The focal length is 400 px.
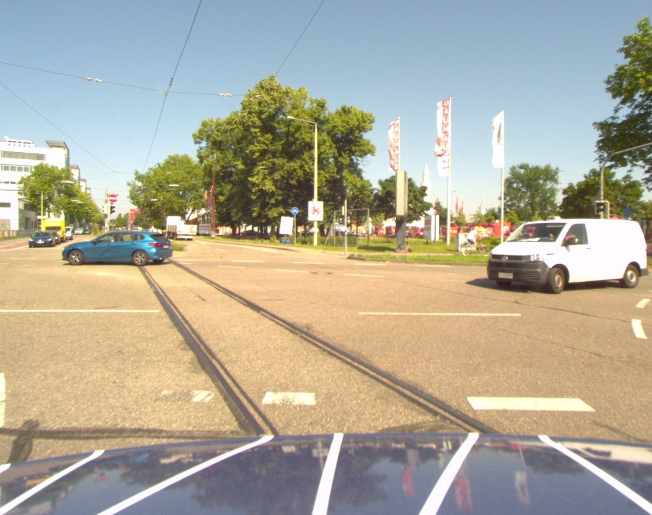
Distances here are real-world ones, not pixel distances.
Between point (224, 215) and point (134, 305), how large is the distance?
6787cm

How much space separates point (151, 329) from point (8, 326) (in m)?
2.61

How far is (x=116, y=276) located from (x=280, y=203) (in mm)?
40441

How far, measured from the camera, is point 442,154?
3053cm

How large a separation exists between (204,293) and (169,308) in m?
1.87

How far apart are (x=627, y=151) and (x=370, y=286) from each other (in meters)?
17.2

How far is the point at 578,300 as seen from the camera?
1025cm

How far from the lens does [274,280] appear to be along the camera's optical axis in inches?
516

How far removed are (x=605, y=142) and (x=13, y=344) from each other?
25.4 meters

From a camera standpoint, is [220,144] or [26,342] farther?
[220,144]

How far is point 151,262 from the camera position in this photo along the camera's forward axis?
16.6 m

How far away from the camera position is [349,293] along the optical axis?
10.5 meters

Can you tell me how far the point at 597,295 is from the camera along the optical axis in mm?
11151

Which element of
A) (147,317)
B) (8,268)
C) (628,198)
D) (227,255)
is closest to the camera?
(147,317)

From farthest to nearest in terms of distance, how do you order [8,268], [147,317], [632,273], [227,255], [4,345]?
[227,255]
[8,268]
[632,273]
[147,317]
[4,345]

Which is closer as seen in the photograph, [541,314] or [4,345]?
[4,345]

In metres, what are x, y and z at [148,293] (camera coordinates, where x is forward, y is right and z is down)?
(10.58, -4.56, 0.90)

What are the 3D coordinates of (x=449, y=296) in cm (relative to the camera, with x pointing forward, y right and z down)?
(1068, 331, 104)

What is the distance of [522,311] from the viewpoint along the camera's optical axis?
8.84 m

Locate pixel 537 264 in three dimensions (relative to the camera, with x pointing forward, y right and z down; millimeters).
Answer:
(10138, 5474, 168)

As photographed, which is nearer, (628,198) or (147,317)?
(147,317)

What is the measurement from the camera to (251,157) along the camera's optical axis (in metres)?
58.0

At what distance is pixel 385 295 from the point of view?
10.9 m
